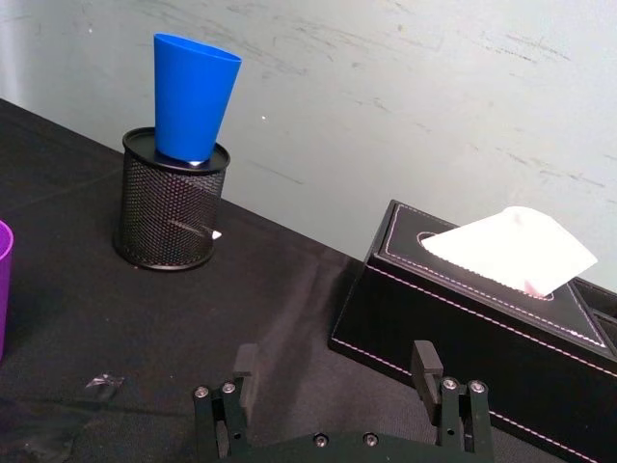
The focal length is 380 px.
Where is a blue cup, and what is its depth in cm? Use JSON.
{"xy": [196, 72], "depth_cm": 25.8}
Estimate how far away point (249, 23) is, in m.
0.640
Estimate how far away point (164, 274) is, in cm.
32.2
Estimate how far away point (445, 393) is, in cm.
13.5
